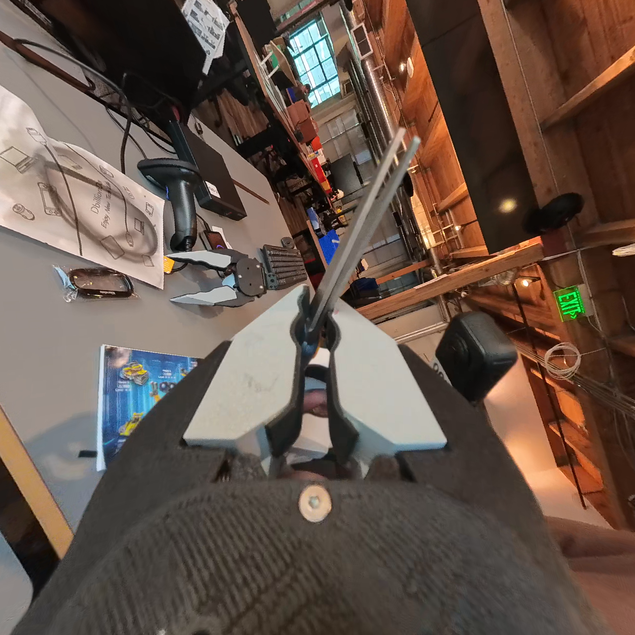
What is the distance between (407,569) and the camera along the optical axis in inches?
1.66

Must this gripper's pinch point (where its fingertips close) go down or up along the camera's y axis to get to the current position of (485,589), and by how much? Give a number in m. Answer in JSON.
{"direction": "down", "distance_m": 0.056}

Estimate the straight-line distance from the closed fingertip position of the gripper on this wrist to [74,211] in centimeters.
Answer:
32.8

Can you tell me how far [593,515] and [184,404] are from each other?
7.037m

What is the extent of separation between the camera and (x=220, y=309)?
1.767 ft

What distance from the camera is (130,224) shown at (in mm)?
369

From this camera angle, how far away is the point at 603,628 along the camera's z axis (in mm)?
40

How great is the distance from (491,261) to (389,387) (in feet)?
12.355

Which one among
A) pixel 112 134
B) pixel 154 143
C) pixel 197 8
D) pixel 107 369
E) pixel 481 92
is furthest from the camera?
pixel 481 92

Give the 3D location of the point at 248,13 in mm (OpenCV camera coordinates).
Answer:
(-661, -2917, 2553)

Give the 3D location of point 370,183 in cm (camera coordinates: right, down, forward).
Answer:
(2.1, -5.3, 10.4)

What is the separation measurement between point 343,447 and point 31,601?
31.0 centimetres

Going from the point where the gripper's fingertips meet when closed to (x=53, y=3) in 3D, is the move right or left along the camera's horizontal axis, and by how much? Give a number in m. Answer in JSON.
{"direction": "left", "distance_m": 0.362}

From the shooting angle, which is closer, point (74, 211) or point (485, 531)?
point (485, 531)

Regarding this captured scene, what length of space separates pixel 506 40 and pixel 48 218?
13.988ft

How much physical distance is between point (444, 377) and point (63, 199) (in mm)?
422

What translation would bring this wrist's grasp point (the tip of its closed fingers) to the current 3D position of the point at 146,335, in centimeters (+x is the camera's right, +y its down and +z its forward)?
(-22.9, 3.9, 20.5)

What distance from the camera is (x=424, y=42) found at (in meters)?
2.841

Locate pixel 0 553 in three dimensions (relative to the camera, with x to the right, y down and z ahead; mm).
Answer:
(-232, 172, 195)

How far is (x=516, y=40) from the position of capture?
8.870 feet

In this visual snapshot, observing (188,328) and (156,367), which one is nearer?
(156,367)

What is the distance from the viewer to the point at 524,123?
9.271 feet

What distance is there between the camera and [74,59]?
40.6cm

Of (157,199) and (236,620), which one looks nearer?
(236,620)

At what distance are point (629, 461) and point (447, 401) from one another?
17.120 feet

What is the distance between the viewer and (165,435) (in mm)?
65

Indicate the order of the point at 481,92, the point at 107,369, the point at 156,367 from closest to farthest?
1. the point at 107,369
2. the point at 156,367
3. the point at 481,92
